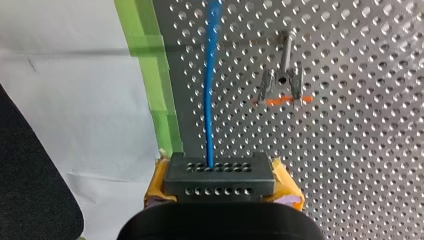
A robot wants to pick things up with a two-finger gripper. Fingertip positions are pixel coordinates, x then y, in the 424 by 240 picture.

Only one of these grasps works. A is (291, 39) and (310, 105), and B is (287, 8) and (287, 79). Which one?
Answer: A

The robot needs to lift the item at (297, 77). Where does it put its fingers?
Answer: [[273, 81], [312, 68]]

